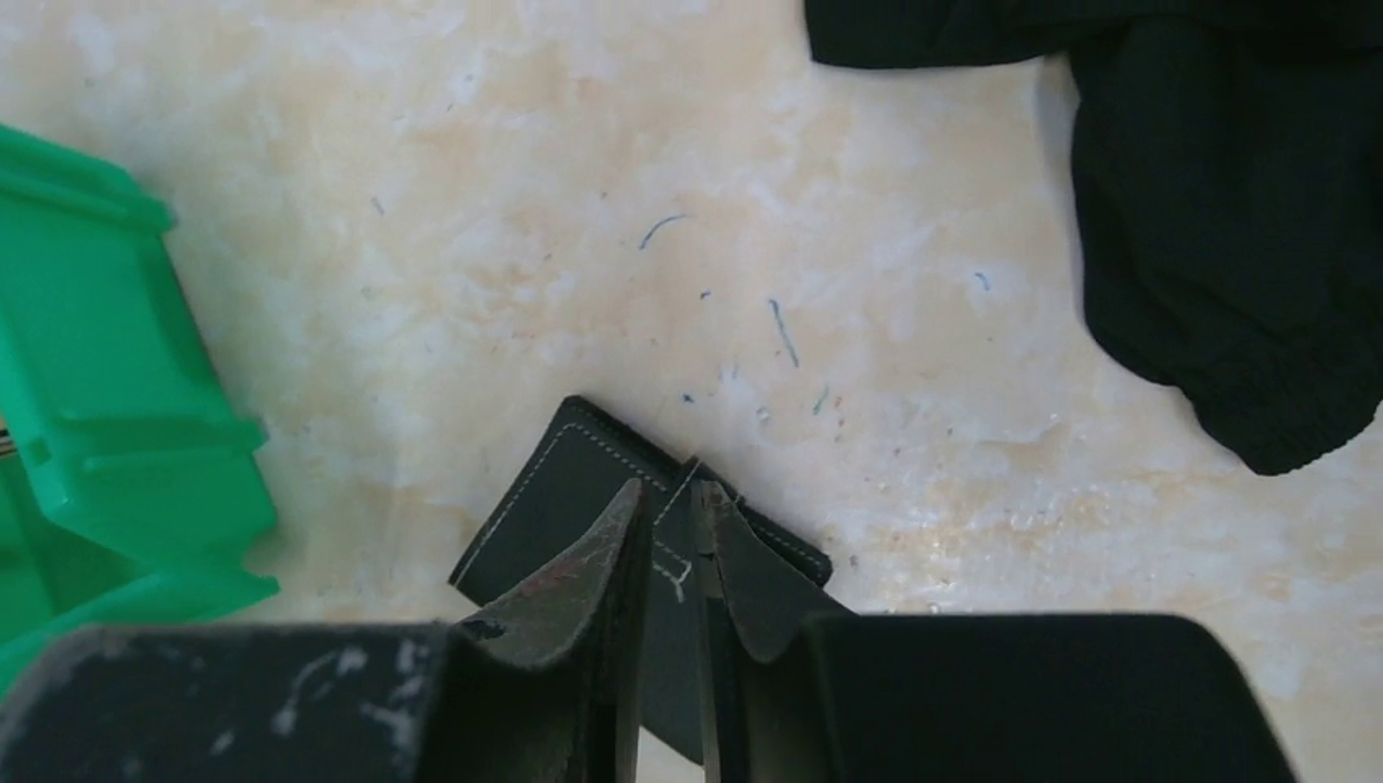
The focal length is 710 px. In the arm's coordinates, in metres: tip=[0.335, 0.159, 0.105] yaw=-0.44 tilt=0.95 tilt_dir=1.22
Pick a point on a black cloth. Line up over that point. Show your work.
Black cloth: pixel (1227, 145)
Going straight down, the gripper lands at: (712, 477)
Offset right in the image ≈ 0.139 m
Offset up in the image ≈ 0.089 m
Image right, in the arm's axes = (cos(yaw), sin(yaw)) = (cos(-0.44), sin(-0.44)) = (0.905, -0.426)
Image up, in the arm's axes = (-sin(yaw), cos(yaw)) = (0.426, 0.905)
Move = offset right · image right + offset up · image up = 0.139 · (0.905, -0.426) + 0.089 · (0.426, 0.905) = (0.164, 0.021) m
Target = tip + move = (0.335, 0.159) + (0.164, 0.021) = (0.499, 0.180) m
Distance to move = √(0.164² + 0.021²) = 0.165 m
Lined up to begin with (within 0.02 m)? 0.165 ≥ 0.02, so no
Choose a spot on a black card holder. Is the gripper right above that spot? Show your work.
Black card holder: pixel (592, 452)
Going straight down, the gripper lands at: (712, 477)
Offset right in the image ≈ -0.036 m
Offset up in the image ≈ 0.008 m
Image right, in the arm's axes = (cos(yaw), sin(yaw)) = (cos(-0.44), sin(-0.44)) = (0.905, -0.426)
Image up, in the arm's axes = (-sin(yaw), cos(yaw)) = (0.426, 0.905)
Move = offset right · image right + offset up · image up = -0.036 · (0.905, -0.426) + 0.008 · (0.426, 0.905) = (-0.029, 0.023) m
Target = tip + move = (0.335, 0.159) + (-0.029, 0.023) = (0.306, 0.182) m
Distance to move = √((-0.029)² + 0.023²) = 0.037 m
Lined up (within 0.02 m)? 0.037 ≥ 0.02, so no
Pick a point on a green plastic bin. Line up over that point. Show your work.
Green plastic bin: pixel (136, 509)
Going straight down, the gripper lands at: (712, 477)
Offset right in the image ≈ -0.157 m
Offset up in the image ≈ -0.007 m
Image right, in the arm's axes = (cos(yaw), sin(yaw)) = (cos(-0.44), sin(-0.44)) = (0.905, -0.426)
Image up, in the arm's axes = (-sin(yaw), cos(yaw)) = (0.426, 0.905)
Move = offset right · image right + offset up · image up = -0.157 · (0.905, -0.426) + (-0.007) · (0.426, 0.905) = (-0.145, 0.061) m
Target = tip + move = (0.335, 0.159) + (-0.145, 0.061) = (0.190, 0.220) m
Distance to move = √((-0.145)² + 0.061²) = 0.157 m
Lined up to begin with (within 0.02 m)? 0.157 ≥ 0.02, so no
